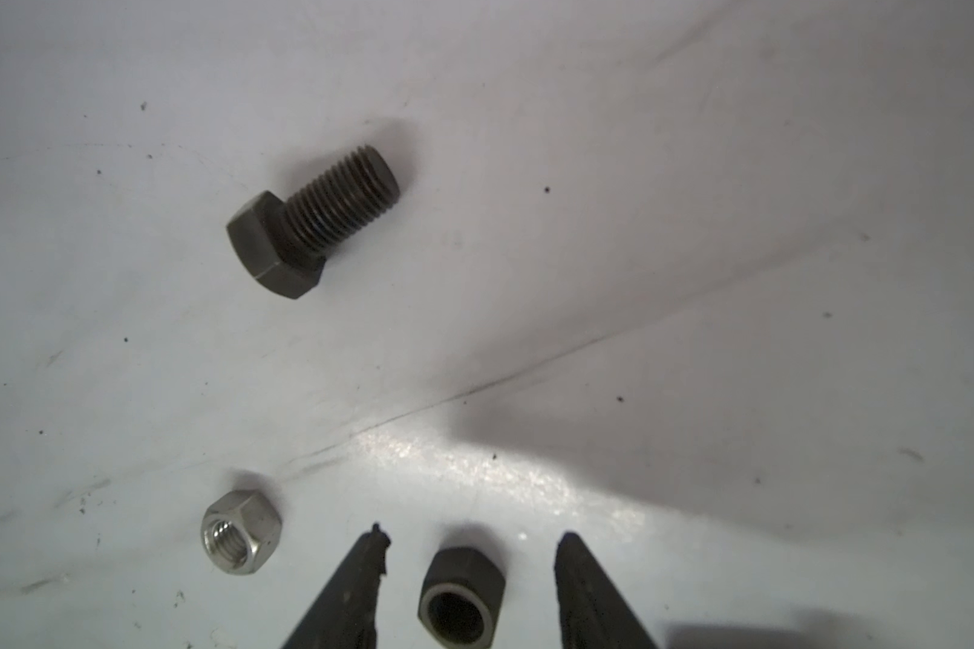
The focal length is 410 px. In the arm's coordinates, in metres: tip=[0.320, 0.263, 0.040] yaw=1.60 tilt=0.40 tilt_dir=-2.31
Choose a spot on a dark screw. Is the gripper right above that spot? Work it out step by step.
Dark screw: at (284, 236)
Going straight down, the gripper lands at: (489, 488)
Gap right in the image ≈ -0.047 m
Gap up in the image ≈ 0.068 m
Image right, in the arm's axes = (cos(yaw), sin(yaw)) = (cos(1.60), sin(1.60)) = (-0.029, 1.000)
Image up, in the arm's axes = (-sin(yaw), cos(yaw)) = (-1.000, -0.029)
Move = gap right × image right + gap up × image up = -0.047 × (-0.029, 1.000) + 0.068 × (-1.000, -0.029) = (-0.067, -0.049) m
Target = tip + move = (0.320, 0.263) + (-0.067, -0.049) = (0.253, 0.214) m
Distance to move = √((-0.067)² + (-0.049)²) = 0.083 m
Lined up (within 0.02 m)? 0.083 ≥ 0.02, so no
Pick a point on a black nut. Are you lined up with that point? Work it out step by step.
Black nut: at (462, 592)
Going straight down, the gripper lands at: (489, 488)
Gap right in the image ≈ -0.004 m
Gap up in the image ≈ -0.023 m
Image right, in the arm's axes = (cos(yaw), sin(yaw)) = (cos(1.60), sin(1.60)) = (-0.029, 1.000)
Image up, in the arm's axes = (-sin(yaw), cos(yaw)) = (-1.000, -0.029)
Move = gap right × image right + gap up × image up = -0.004 × (-0.029, 1.000) + (-0.023) × (-1.000, -0.029) = (0.023, -0.003) m
Target = tip + move = (0.320, 0.263) + (0.023, -0.003) = (0.343, 0.260) m
Distance to move = √(0.023² + (-0.003)²) = 0.023 m
Lined up (within 0.02 m)? 0.023 ≥ 0.02, so no
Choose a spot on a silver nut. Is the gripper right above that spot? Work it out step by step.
Silver nut: at (240, 521)
Going straight down, the gripper lands at: (489, 488)
Gap right in the image ≈ -0.082 m
Gap up in the image ≈ -0.019 m
Image right, in the arm's axes = (cos(yaw), sin(yaw)) = (cos(1.60), sin(1.60)) = (-0.029, 1.000)
Image up, in the arm's axes = (-sin(yaw), cos(yaw)) = (-1.000, -0.029)
Move = gap right × image right + gap up × image up = -0.082 × (-0.029, 1.000) + (-0.019) × (-1.000, -0.029) = (0.021, -0.081) m
Target = tip + move = (0.320, 0.263) + (0.021, -0.081) = (0.341, 0.182) m
Distance to move = √(0.021² + (-0.081)²) = 0.084 m
Lined up (within 0.02 m)? 0.084 ≥ 0.02, so no
